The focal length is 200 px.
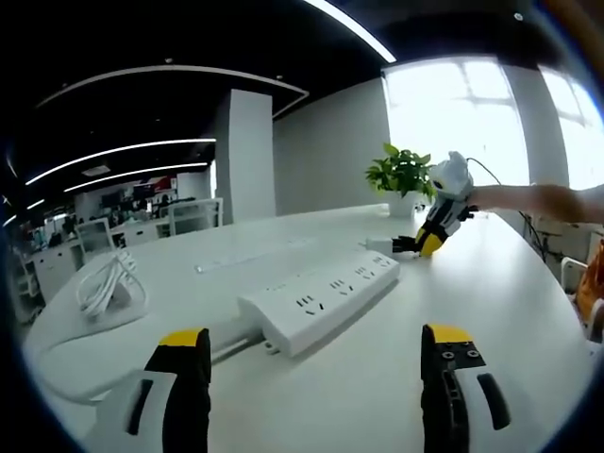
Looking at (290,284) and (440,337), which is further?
(290,284)

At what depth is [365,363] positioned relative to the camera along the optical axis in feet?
0.419

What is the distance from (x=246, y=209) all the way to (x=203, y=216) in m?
1.307

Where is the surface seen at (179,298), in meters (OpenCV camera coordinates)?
(-0.183, 0.085, 0.227)

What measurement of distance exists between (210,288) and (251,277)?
0.067m

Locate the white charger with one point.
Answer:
(377, 245)

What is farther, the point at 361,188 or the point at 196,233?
the point at 361,188

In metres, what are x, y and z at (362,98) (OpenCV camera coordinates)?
(0.693, -1.855, 2.146)

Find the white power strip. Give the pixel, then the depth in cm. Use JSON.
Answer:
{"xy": [321, 297], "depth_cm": 18.1}

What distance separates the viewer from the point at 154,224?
5.102 ft

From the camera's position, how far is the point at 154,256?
426mm

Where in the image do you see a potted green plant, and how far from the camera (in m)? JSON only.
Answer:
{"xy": [403, 170], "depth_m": 0.818}

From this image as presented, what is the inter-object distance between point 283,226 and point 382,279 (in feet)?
1.802

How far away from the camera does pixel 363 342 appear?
0.153m

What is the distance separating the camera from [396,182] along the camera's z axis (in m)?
0.835

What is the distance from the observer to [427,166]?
79.8 cm

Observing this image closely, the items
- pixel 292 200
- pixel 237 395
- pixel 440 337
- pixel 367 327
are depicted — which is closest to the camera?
pixel 440 337

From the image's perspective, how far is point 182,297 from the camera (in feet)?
0.753

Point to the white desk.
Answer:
[491, 283]

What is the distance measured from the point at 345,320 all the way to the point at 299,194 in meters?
3.217

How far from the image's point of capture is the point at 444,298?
198mm
